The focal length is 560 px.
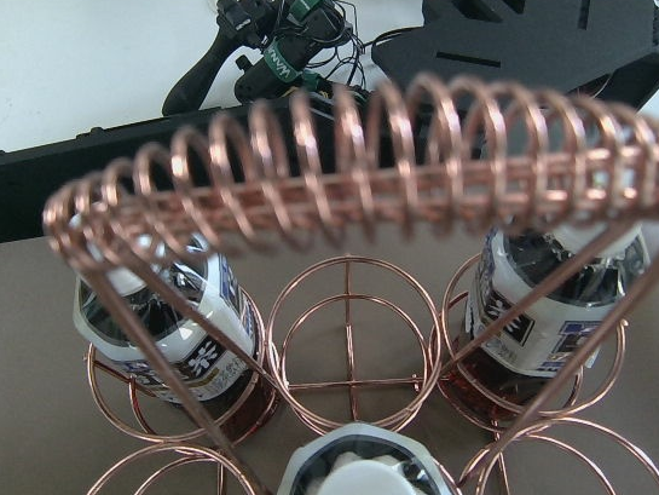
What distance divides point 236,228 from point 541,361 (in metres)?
0.210

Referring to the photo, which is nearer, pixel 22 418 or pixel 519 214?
pixel 519 214

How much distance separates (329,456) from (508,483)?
0.694 feet

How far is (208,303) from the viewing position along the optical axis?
22.1cm

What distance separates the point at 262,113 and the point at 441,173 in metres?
0.036

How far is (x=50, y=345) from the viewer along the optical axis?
0.397 metres

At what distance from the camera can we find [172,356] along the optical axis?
0.218 metres

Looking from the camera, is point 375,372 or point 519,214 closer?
point 519,214

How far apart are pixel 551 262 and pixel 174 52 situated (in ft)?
1.863

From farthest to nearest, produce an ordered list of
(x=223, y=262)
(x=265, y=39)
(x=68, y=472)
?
(x=265, y=39), (x=68, y=472), (x=223, y=262)

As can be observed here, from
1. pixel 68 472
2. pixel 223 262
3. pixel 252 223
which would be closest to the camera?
pixel 252 223

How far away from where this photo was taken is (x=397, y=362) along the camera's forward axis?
38.7 cm

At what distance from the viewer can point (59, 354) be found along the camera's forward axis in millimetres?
395

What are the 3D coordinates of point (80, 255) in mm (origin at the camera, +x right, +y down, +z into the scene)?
(-36, 1, 80)

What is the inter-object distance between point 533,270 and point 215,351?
0.133 metres

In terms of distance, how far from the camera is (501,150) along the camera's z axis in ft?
0.280

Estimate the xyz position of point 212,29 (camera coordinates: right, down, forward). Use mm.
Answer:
(-141, -262, 670)

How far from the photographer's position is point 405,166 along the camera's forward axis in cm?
8.5

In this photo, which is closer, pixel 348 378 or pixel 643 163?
pixel 643 163

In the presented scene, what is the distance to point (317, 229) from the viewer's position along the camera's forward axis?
0.083 meters

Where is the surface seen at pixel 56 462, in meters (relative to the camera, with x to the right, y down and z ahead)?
(-0.177, 0.140, 0.365)

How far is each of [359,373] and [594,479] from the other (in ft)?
0.522

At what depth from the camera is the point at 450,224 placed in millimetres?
84
